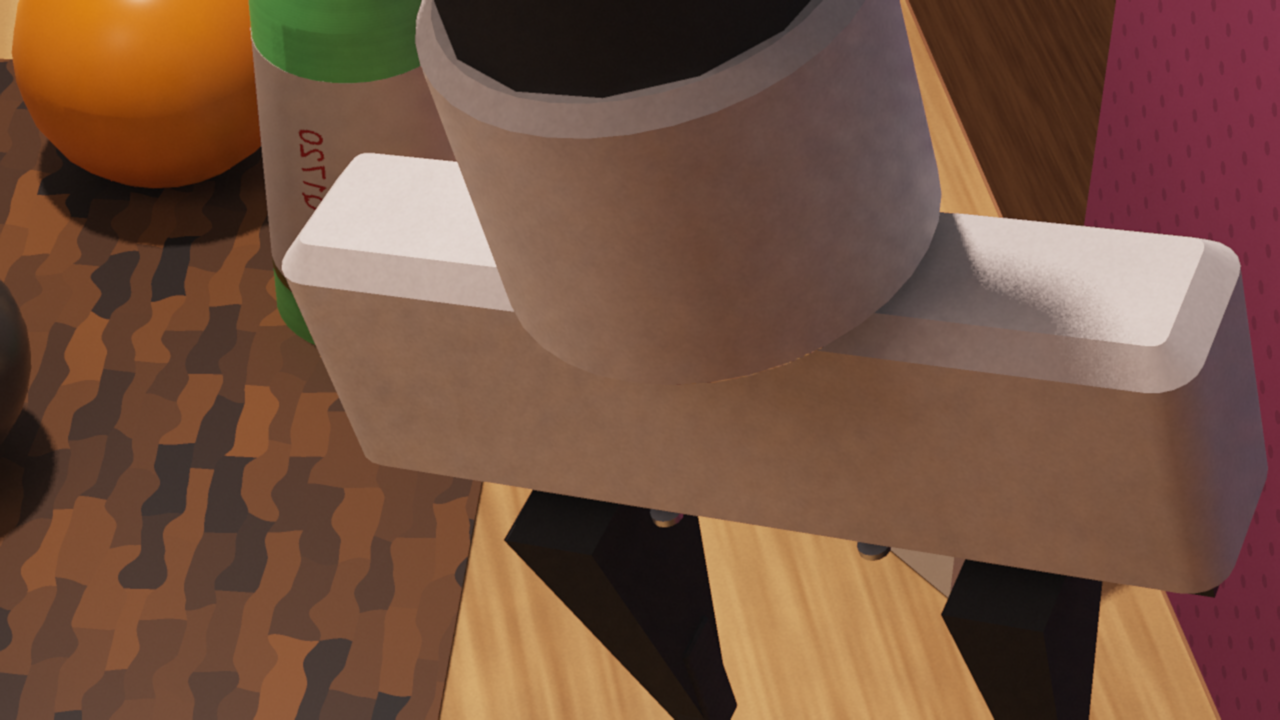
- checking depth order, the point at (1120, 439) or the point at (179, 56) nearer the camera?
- The point at (1120, 439), it seems.
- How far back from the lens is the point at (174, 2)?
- It's about 0.789 m away.
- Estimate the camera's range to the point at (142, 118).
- Estimated at 0.792 m.
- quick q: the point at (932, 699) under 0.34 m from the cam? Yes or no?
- No
